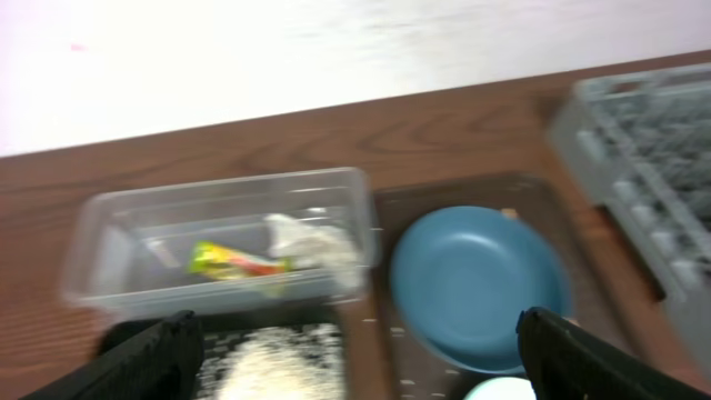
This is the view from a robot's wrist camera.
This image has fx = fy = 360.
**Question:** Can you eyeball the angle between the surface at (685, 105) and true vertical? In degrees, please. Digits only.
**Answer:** 40

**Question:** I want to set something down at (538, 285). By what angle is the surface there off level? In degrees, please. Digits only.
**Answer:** 56

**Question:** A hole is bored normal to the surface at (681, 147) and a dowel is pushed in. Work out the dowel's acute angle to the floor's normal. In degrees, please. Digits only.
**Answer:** 10

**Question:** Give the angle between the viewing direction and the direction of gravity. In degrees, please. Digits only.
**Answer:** 34

